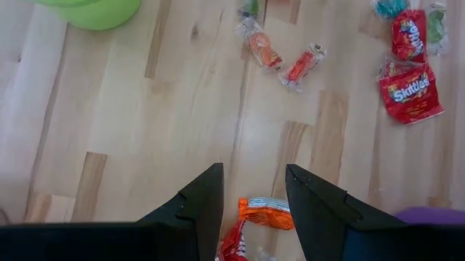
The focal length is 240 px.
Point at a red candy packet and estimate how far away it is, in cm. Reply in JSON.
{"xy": [409, 25], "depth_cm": 31.5}
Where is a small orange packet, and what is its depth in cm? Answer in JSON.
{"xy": [265, 211], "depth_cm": 26.7}
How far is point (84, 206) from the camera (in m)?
0.26
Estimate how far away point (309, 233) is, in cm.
8.2
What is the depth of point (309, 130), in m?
0.30
